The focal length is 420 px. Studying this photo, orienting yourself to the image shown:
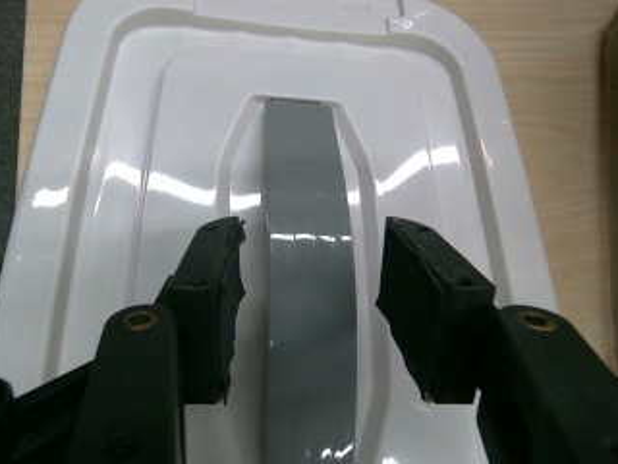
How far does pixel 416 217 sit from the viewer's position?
155mm

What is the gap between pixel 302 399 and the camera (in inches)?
4.41

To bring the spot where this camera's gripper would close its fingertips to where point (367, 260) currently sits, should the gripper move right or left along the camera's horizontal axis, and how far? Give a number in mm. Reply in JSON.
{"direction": "right", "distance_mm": 19}

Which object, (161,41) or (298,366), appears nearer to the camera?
(298,366)

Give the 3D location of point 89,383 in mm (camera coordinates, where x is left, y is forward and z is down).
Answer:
(29, 54, 20)

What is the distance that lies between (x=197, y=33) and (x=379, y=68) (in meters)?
0.074

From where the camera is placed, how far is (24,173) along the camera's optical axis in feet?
0.421

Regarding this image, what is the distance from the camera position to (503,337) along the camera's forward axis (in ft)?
0.233

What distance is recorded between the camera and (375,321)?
0.138 m

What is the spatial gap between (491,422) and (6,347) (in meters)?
0.120

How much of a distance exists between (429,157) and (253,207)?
7.1cm

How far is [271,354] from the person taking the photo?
0.111 m

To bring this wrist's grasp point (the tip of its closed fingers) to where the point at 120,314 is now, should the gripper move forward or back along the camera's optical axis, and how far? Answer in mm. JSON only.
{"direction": "back", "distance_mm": 44}

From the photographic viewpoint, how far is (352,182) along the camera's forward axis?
156mm

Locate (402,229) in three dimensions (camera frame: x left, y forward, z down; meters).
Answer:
(-0.021, 0.098, -0.001)

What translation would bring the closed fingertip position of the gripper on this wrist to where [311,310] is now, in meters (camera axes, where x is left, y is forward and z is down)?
(0.000, 0.002, 0.014)

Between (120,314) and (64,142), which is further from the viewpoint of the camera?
(64,142)

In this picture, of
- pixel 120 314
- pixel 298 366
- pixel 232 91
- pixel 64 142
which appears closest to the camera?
pixel 120 314

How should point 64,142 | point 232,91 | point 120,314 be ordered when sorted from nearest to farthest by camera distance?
point 120,314 → point 64,142 → point 232,91

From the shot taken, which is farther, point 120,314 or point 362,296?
point 362,296

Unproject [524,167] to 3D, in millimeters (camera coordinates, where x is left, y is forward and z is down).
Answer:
(-83, 168, -25)

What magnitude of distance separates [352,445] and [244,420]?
3.1 cm

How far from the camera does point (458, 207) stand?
0.161 meters

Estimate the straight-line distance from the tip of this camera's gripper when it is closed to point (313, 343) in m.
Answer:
0.023

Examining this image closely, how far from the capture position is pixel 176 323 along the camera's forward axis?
73 millimetres

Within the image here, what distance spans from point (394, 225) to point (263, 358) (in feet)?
0.176

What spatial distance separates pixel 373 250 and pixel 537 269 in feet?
0.197
